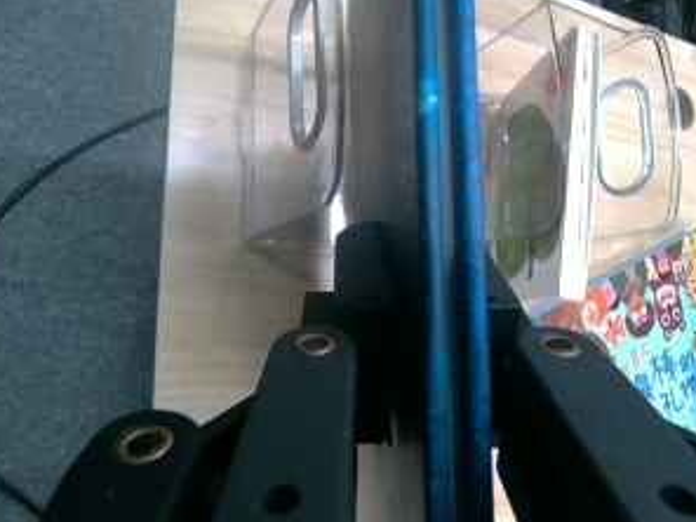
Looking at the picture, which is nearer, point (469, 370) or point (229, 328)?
point (469, 370)

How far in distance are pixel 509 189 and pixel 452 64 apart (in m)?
0.314

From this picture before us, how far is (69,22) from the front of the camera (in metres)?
0.922

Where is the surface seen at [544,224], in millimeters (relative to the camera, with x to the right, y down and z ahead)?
(121, -22, 312)

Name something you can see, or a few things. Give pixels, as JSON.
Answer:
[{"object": "rack", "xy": [309, 106]}]

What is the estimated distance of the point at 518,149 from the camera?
0.367 meters

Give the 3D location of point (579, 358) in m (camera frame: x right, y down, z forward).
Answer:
(0.033, 0.014, 0.073)

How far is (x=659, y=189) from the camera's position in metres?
0.328

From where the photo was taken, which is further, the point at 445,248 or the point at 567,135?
the point at 567,135

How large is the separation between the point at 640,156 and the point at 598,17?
0.152m

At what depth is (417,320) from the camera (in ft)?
0.235

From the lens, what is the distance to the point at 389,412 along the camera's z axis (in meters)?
0.087

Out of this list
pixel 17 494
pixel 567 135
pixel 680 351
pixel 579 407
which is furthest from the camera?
pixel 17 494

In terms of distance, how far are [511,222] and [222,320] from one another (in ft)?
0.682

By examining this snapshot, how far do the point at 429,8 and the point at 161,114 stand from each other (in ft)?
3.298

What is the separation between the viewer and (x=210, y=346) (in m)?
0.330

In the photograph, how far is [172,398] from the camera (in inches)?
12.53

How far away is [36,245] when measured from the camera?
86.5 centimetres
